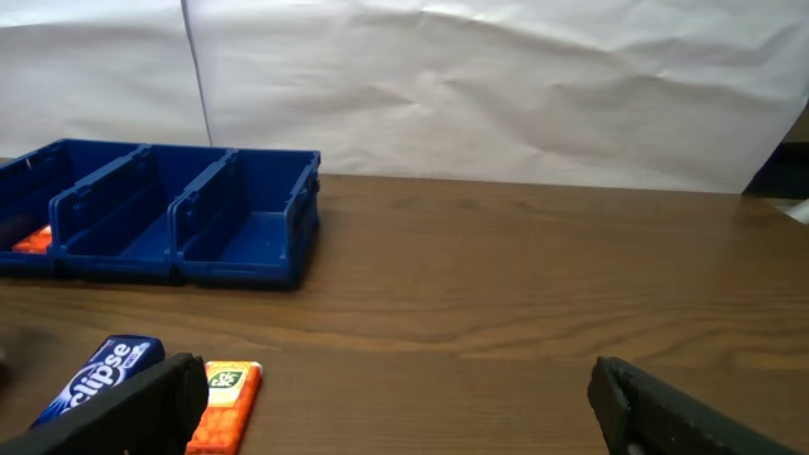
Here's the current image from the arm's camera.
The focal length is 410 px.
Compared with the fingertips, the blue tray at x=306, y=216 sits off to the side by 11.3 cm to the left.
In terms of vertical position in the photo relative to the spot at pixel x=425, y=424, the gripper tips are further up.
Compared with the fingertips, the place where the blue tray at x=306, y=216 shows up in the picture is higher.
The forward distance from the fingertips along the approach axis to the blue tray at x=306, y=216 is 26.9 cm.
